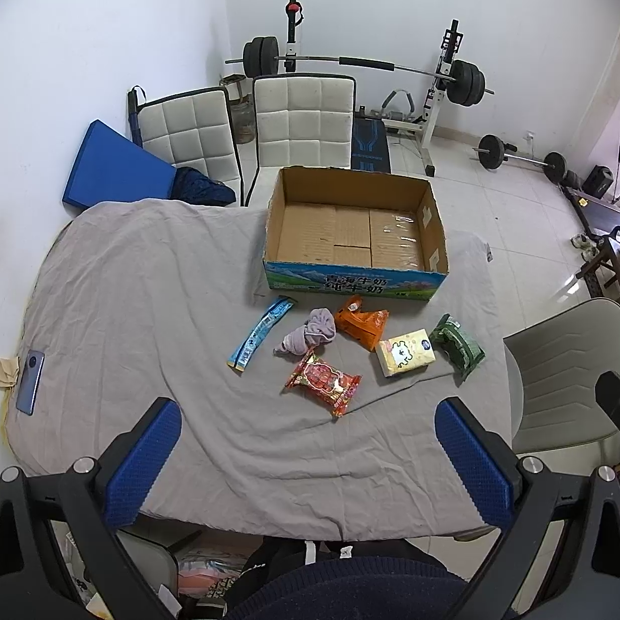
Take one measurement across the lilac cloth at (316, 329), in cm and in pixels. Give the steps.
Real span ≈ 9.1 cm
Opposite edges: (293, 353), (332, 315)
Apparent span = √((332 − 293)² + (353 − 315)²) = 54 px
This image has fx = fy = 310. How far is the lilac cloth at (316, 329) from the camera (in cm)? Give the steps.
Distance from the camera = focal length × real span / apparent span = 310 × 9.1 / 54 = 52.2 cm
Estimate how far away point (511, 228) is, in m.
1.549
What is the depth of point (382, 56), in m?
1.409
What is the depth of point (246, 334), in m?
0.524
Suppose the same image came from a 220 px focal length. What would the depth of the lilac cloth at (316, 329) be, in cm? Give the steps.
Distance from the camera = focal length × real span / apparent span = 220 × 9.1 / 54 = 37.1 cm
